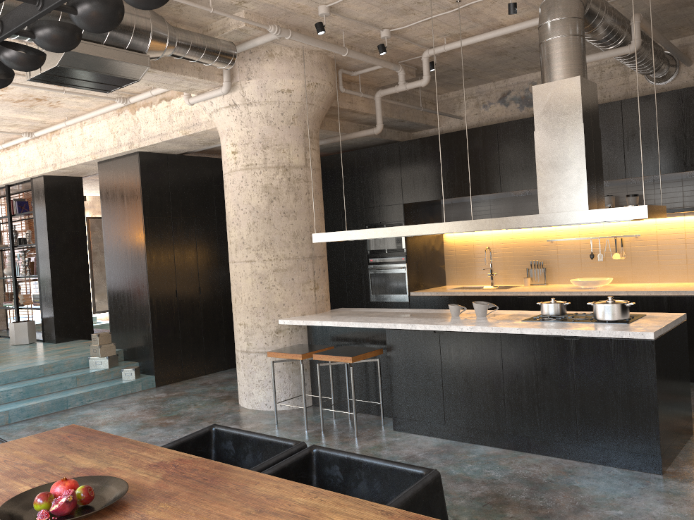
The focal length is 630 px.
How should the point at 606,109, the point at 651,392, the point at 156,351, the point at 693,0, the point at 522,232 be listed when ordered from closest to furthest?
the point at 651,392
the point at 693,0
the point at 606,109
the point at 156,351
the point at 522,232

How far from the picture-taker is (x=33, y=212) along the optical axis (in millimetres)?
9762

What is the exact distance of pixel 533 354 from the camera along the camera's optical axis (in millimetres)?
4615

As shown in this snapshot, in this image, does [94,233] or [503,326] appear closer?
[503,326]

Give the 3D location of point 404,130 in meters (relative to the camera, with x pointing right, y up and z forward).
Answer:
(0.86, 1.95, 9.34)

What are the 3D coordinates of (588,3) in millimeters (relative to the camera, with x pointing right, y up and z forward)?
(1888, 2004, 4865)

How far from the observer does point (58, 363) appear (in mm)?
7767

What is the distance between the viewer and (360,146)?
9668mm

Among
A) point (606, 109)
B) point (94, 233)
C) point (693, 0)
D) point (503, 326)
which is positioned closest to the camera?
point (503, 326)

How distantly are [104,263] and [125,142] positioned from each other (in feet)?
31.6

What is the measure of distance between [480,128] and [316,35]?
8.36ft

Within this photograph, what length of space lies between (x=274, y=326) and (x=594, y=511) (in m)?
3.64

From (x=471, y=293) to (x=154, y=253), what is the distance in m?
4.10

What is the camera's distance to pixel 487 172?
775 centimetres

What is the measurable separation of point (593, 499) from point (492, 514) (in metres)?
0.65

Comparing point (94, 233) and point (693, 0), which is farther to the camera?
point (94, 233)

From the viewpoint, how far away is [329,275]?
31.2ft

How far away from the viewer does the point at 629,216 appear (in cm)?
434

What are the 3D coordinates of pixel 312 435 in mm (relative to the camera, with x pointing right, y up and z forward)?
(-308, -1546, 5530)

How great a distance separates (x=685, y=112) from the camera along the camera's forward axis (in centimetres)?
632

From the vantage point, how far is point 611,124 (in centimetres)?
678

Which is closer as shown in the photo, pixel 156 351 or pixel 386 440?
pixel 386 440

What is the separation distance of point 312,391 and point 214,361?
2.66 m
